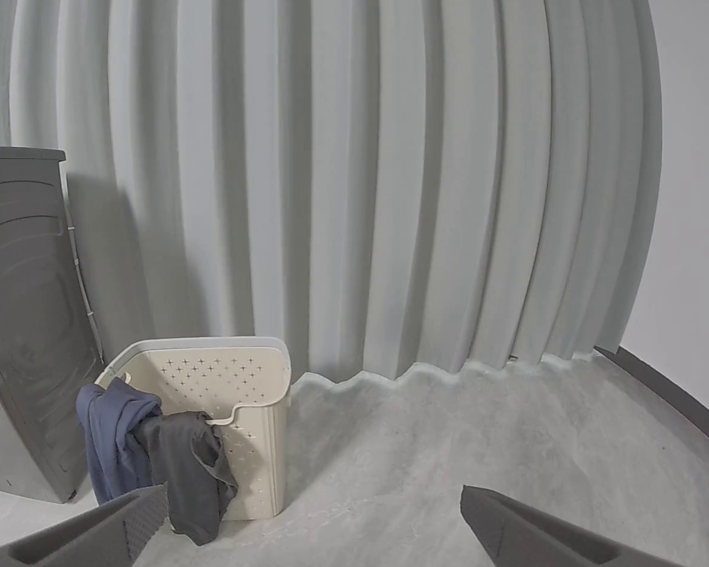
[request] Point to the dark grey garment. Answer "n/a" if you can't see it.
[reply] (x=191, y=469)
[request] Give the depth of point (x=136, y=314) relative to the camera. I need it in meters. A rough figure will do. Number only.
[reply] 0.89
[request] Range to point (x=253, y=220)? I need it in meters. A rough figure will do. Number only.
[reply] 0.91
